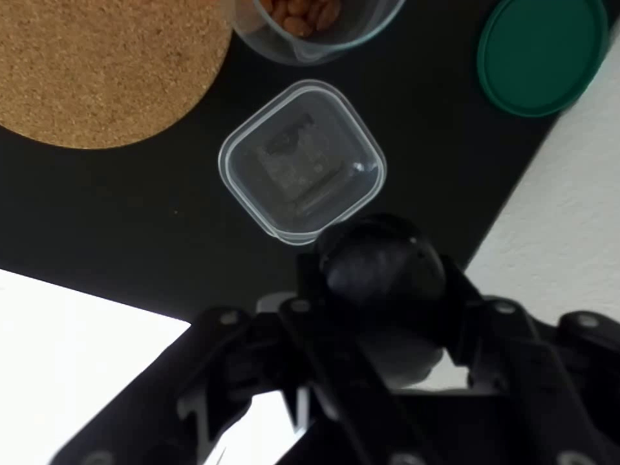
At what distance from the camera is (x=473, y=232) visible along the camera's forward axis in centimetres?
38.4

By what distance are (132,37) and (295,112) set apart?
0.106 metres

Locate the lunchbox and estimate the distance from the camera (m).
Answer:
(315, 164), 0.331 m

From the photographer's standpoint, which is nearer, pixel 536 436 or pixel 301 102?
pixel 536 436

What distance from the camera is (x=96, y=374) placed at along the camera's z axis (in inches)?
25.43

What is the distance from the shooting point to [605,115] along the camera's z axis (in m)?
0.327

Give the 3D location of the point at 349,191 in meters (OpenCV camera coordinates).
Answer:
(0.027, -0.028, 0.328)

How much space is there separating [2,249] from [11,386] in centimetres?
42.0

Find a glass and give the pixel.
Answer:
(286, 50)

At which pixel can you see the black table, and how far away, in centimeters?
[63, 200], 31.2 centimeters

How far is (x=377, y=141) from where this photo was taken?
0.338 meters

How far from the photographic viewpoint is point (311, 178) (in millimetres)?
335

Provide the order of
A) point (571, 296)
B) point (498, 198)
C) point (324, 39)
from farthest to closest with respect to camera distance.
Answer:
point (498, 198) > point (571, 296) > point (324, 39)

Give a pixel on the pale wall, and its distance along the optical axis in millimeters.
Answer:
(599,259), 304 millimeters

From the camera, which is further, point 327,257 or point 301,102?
point 301,102

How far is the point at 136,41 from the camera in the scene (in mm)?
275

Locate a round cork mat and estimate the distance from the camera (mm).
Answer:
(75, 72), 275 mm

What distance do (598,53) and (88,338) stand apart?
62.9cm

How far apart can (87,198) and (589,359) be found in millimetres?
299

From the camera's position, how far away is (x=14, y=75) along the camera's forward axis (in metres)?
0.270

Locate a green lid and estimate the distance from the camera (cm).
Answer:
(544, 54), 33.2 cm

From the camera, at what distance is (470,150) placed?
0.353m

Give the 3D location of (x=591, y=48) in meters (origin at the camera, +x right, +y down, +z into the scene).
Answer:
(0.192, -0.126, 0.336)
